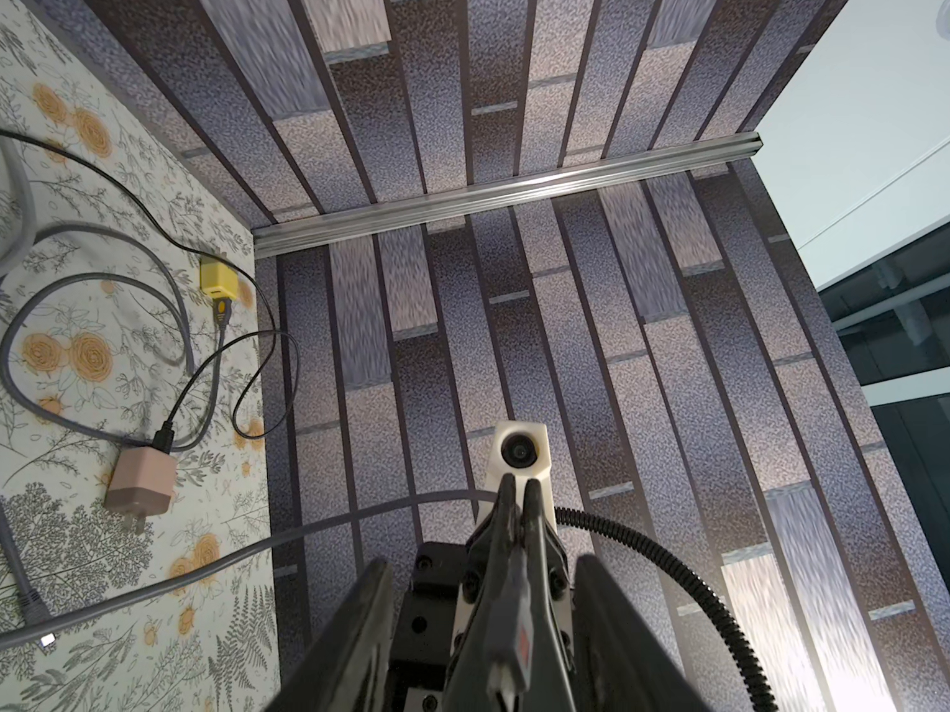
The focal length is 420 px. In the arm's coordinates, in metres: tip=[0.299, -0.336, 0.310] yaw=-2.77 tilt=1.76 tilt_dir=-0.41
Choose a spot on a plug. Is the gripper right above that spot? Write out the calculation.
Plug: pixel (511, 635)
Going straight down, the gripper lands: left of the picture
Offset right in the picture: about 0.009 m
Offset up in the picture: about -0.012 m
Picture right, in the arm's axes = (cos(yaw), sin(yaw)) = (cos(-2.77), sin(-2.77)) = (-0.932, -0.363)
Picture up, in the arm's axes = (-sin(yaw), cos(yaw)) = (0.363, -0.932)
Move = offset right * picture right + offset up * picture up = 0.009 * (-0.932, -0.363) + (-0.012) * (0.363, -0.932) = (-0.013, 0.008) m
New position = tip + move = (0.299, -0.336) + (-0.013, 0.008) = (0.286, -0.328) m
Distance to move = sqrt((-0.013)^2 + 0.008^2) = 0.015 m
Lined up (within 0.02 m)? 0.015 < 0.02, so yes
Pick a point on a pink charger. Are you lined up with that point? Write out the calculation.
Pink charger: pixel (141, 483)
Going straight down, the gripper lands: left of the picture
Offset right in the picture: about -0.094 m (measured in the arm's xy plane; from this camera angle, the point appears right of the landing spot)
Offset up in the picture: about 0.247 m
Picture right, in the arm's axes = (cos(yaw), sin(yaw)) = (cos(-2.77), sin(-2.77)) = (-0.932, -0.363)
Picture up, in the arm's axes = (-sin(yaw), cos(yaw)) = (0.363, -0.932)
Move = offset right * picture right + offset up * picture up = -0.094 * (-0.932, -0.363) + 0.247 * (0.363, -0.932) = (0.177, -0.196) m
New position = tip + move = (0.299, -0.336) + (0.177, -0.196) = (0.476, -0.532) m
Distance to move = sqrt(0.177^2 + (-0.196)^2) = 0.264 m
Lined up (within 0.02 m)? 0.264 >= 0.02, so no
